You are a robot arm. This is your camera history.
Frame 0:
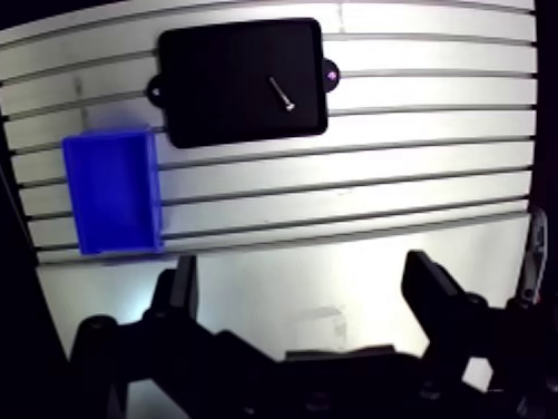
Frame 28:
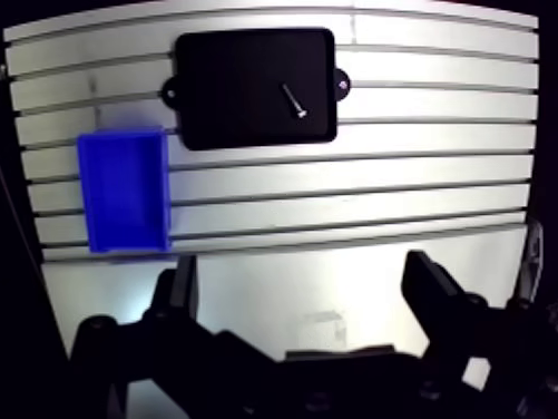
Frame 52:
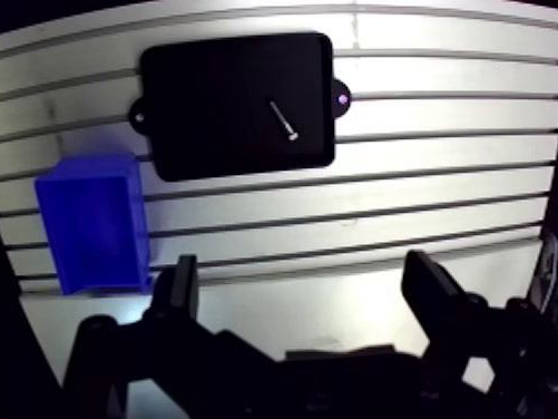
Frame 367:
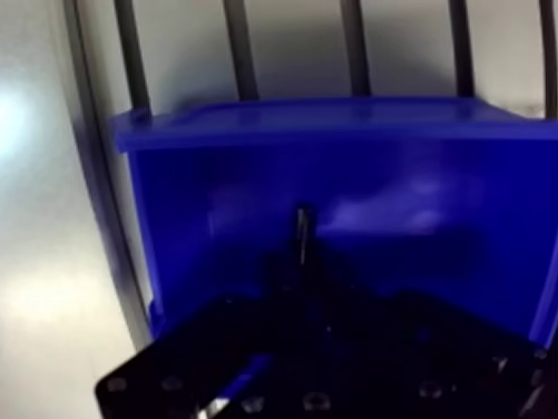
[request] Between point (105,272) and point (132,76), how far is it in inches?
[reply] 4 inches
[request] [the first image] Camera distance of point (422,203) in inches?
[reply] 24 inches
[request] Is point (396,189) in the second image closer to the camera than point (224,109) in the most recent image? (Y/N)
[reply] N
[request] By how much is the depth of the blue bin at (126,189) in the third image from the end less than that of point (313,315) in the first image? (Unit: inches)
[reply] 4 inches
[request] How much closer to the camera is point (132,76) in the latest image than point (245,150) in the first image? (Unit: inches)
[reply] 15 inches
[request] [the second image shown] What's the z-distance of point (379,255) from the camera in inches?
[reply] 25 inches
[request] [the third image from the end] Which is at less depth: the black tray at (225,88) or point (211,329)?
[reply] The black tray at (225,88)
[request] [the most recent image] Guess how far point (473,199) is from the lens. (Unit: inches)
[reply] 8 inches
